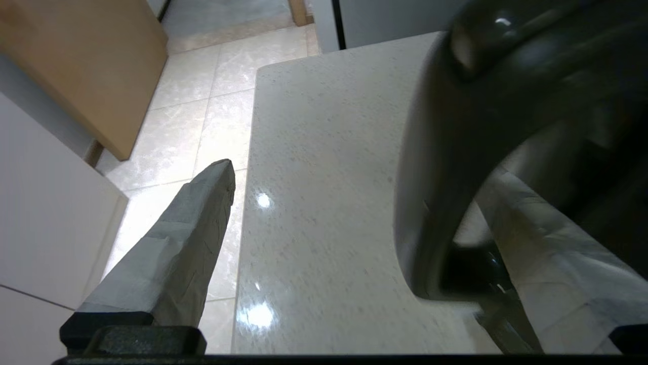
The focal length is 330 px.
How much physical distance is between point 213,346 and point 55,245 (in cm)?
67.7

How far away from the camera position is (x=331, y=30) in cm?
162.0

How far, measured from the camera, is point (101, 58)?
1.65 meters

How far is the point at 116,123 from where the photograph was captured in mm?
1660

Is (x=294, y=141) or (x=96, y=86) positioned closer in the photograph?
(x=294, y=141)

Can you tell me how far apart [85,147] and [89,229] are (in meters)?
0.50

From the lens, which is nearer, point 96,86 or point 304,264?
point 304,264

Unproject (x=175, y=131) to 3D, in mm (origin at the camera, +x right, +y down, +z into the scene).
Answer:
(-807, -297, 1791)

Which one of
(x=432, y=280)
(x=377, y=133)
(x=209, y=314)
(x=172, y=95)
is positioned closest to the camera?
(x=432, y=280)

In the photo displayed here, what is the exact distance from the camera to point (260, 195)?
1.120 ft

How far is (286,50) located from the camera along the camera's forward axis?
2084 mm

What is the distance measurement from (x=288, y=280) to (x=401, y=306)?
96 millimetres

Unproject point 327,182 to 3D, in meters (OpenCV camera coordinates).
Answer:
(0.003, -0.004, 0.334)

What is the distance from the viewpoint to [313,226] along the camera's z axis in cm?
30.8

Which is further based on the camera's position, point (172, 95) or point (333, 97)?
point (172, 95)

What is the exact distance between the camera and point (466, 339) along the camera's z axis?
22.9 centimetres

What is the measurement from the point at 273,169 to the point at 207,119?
5.229ft

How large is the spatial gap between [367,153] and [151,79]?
2153mm

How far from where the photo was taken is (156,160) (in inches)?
65.84

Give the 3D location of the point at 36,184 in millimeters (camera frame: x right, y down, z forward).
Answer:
(-990, -6, 1129)

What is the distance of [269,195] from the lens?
33.8 cm

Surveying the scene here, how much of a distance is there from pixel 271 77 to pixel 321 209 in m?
0.22

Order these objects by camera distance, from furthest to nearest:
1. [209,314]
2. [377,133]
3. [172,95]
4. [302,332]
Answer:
[172,95] → [209,314] → [377,133] → [302,332]
